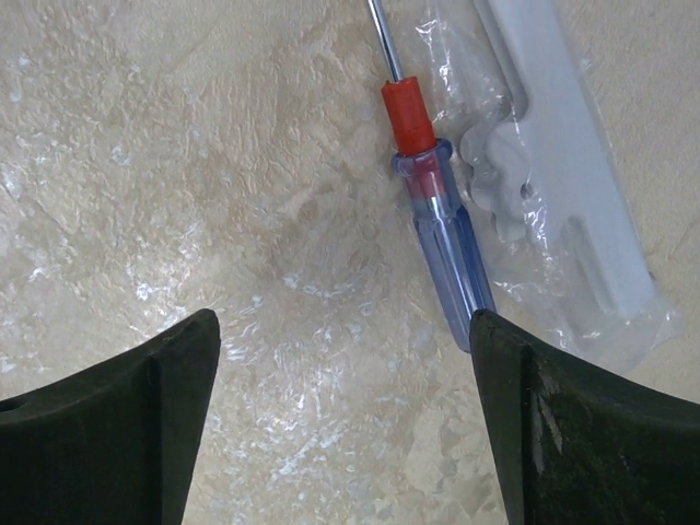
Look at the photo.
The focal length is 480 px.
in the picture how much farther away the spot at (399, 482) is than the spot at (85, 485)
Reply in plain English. The spot at (399, 482) is farther from the camera than the spot at (85, 485) by 14.6 centimeters.
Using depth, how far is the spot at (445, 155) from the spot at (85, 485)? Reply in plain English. Measured point to point, the spot at (445, 155) and the spot at (85, 485) are 12.9 centimeters apart.
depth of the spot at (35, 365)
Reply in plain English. The distance from the camera to the spot at (35, 365) is 17.9 centimeters.
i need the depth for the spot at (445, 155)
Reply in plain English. The image puts the spot at (445, 155) at a depth of 15.4 centimeters.
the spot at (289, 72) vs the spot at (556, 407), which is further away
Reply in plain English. Comparing the spot at (556, 407) and the spot at (289, 72), the more distant object is the spot at (289, 72).
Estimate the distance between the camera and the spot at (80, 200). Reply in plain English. The distance from the camera to the spot at (80, 200) is 16.0 centimeters.
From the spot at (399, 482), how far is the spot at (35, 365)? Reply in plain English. The real-world distance between the spot at (399, 482) and the spot at (35, 365) is approximately 16.2 centimeters.
